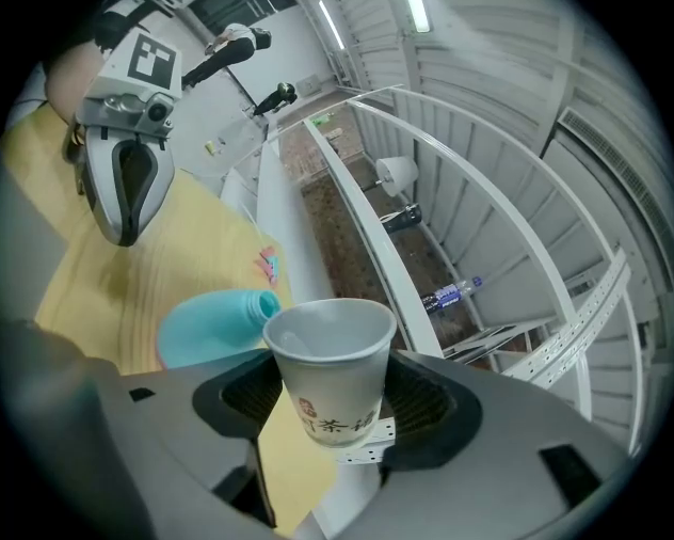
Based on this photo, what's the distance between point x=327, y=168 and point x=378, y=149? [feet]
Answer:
2.2
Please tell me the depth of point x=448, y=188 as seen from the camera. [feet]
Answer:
2.0
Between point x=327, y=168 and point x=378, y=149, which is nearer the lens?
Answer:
point x=378, y=149
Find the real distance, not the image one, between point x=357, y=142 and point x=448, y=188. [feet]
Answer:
5.5
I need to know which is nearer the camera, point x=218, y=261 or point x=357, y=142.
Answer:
point x=218, y=261
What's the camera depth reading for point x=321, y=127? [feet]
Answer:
7.5
